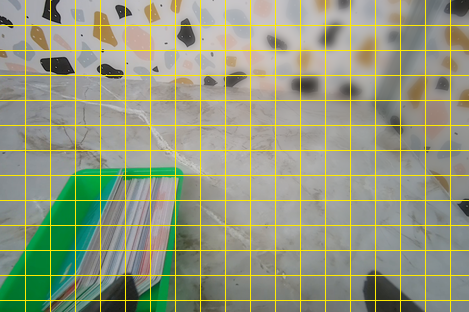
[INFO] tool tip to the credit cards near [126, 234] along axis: 6 cm
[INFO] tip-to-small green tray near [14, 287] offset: left: 14 cm, down: 5 cm, forward: 3 cm
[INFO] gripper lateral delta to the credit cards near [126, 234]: left: 9 cm
